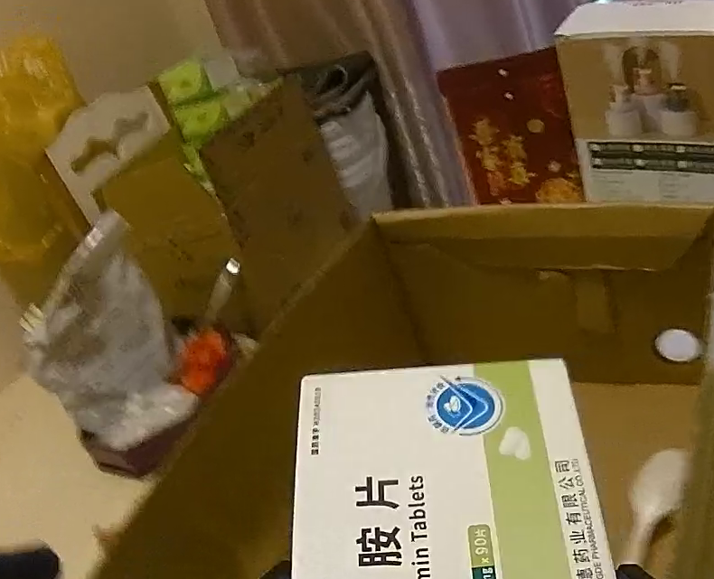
**Question:** How much distance separates the camera from the white Mecobalamin tablet box @ (454, 513) in cm? Return JSON.
**Answer:** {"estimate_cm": 12.6}

**Question:** Which is further into the scene, point (180, 28) or point (208, 506)? Return JSON.
**Answer:** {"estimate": "point (180, 28)"}

**Question:** What's the depth of point (502, 466) in this frame in cm? Return JSON.
**Answer:** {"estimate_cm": 13.2}

**Question:** Camera distance of point (143, 546) in cm? Return JSON.
**Answer:** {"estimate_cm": 26.0}

**Question:** Point (274, 180) and point (391, 227): which one is nearer to the camera? Return JSON.
**Answer:** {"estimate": "point (391, 227)"}

**Question:** Is point (26, 492) out past 40 cm from the camera? Return JSON.
**Answer:** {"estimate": true}

